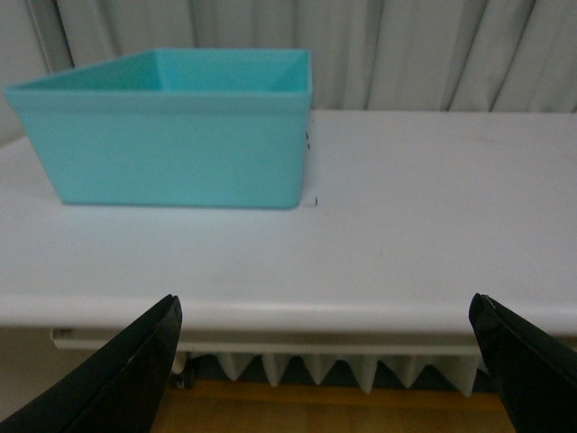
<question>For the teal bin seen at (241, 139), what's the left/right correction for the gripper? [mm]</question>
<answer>51 mm left.</answer>
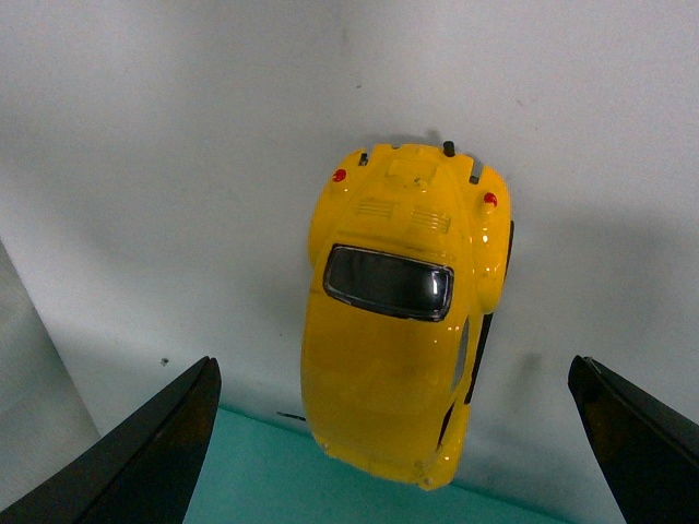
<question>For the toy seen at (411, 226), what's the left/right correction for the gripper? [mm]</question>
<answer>3 mm right.</answer>
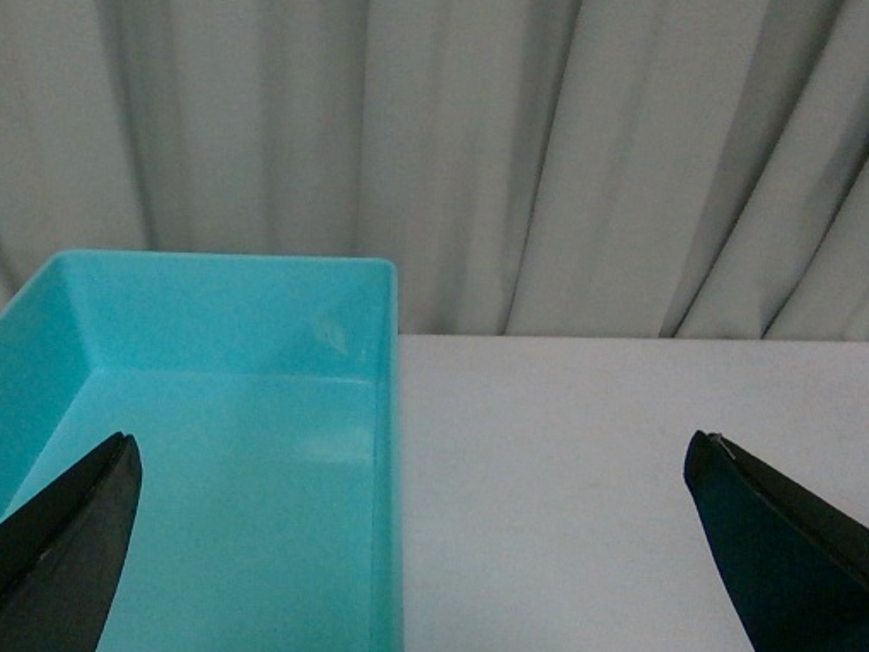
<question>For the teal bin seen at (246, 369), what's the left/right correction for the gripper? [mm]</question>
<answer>81 mm left.</answer>
